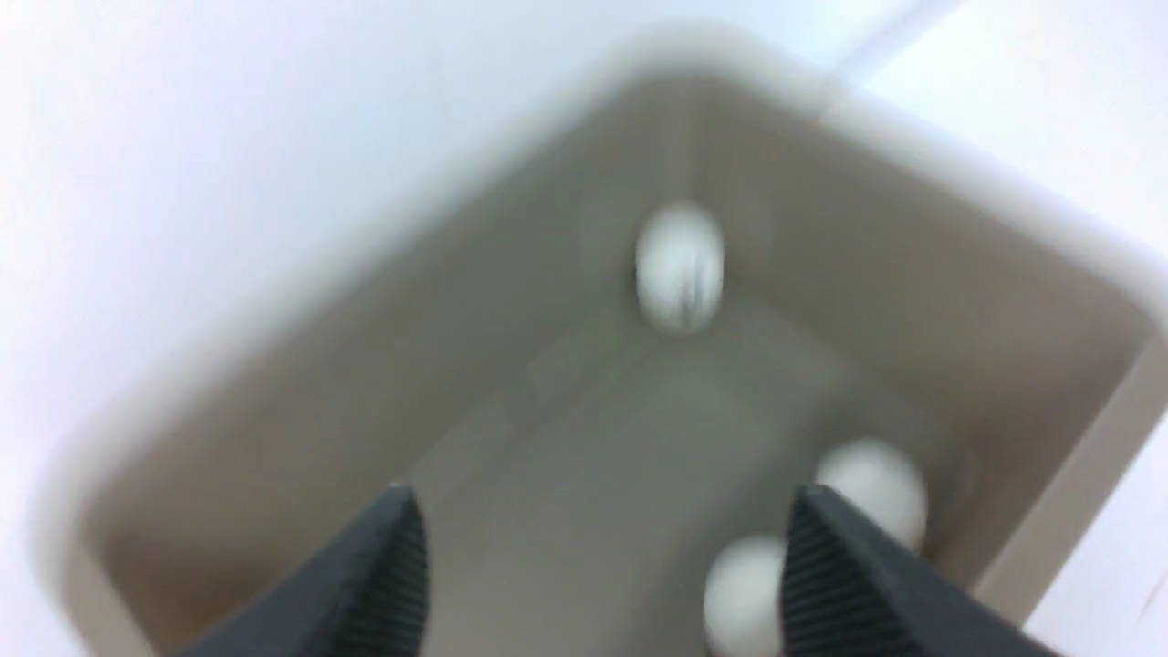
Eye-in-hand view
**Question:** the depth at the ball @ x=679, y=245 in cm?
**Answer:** 35.0

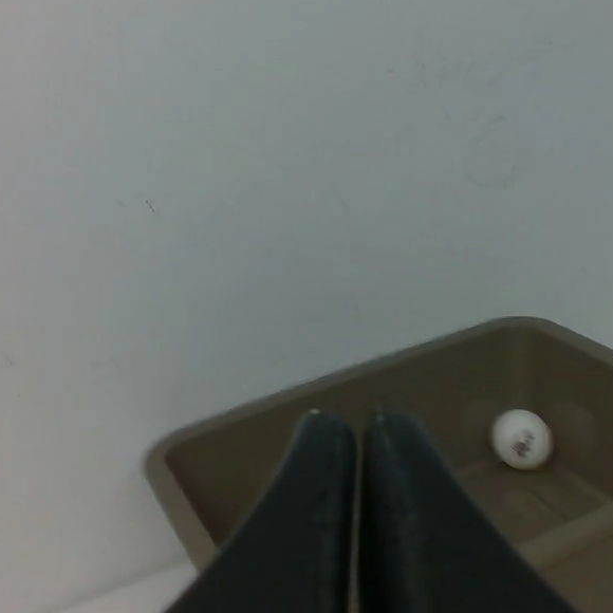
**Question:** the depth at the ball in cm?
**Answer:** 58.9

